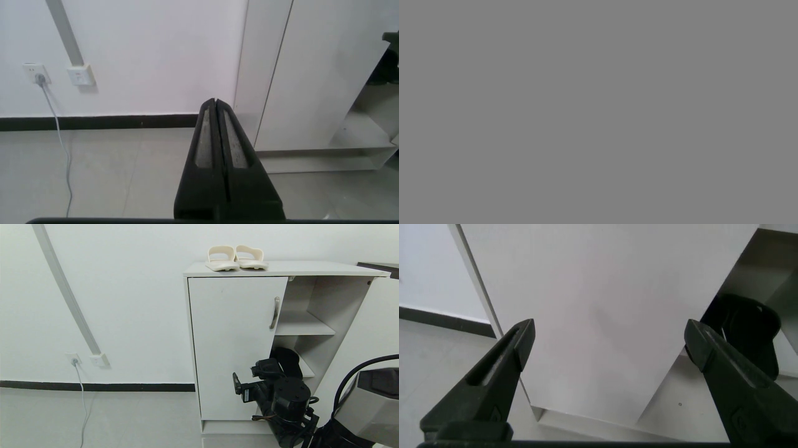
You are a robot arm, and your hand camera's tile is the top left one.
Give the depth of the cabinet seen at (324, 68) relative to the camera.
42.3 centimetres.
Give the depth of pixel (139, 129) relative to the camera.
76.7 centimetres.
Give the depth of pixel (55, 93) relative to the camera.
66.5 centimetres.
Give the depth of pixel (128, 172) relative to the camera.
64.6 centimetres.
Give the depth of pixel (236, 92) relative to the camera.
68.7 centimetres.
